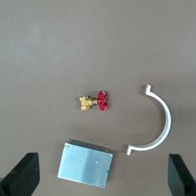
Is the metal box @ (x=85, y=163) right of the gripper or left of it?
left

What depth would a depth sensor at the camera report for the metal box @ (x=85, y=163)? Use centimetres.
58.0 centimeters

